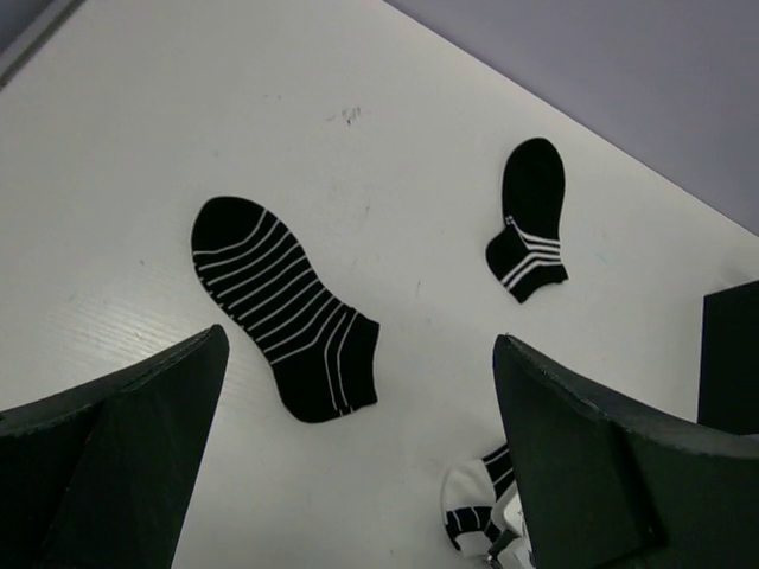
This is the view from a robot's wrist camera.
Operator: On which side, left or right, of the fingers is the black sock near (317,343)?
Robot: left
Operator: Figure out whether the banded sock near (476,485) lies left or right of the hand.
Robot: right
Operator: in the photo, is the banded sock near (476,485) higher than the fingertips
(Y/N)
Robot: N
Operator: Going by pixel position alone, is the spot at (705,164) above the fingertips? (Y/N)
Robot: Y
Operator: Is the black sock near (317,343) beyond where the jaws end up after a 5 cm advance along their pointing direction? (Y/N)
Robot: Y
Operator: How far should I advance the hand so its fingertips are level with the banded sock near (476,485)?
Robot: 4.1 cm
